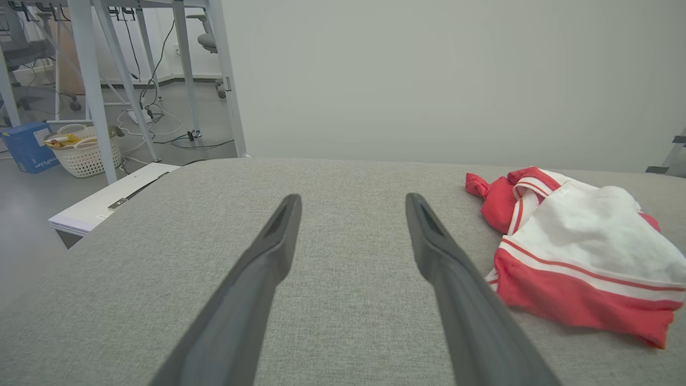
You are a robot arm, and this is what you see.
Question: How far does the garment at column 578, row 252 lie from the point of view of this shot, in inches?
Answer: 8.5 inches

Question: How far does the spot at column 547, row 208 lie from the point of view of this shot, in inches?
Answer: 9.3 inches

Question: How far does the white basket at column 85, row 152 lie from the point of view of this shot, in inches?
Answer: 41.3 inches

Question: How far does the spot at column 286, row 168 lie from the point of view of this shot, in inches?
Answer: 17.3 inches

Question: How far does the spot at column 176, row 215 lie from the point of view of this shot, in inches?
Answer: 12.9 inches

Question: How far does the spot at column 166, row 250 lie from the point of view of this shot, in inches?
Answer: 10.8 inches

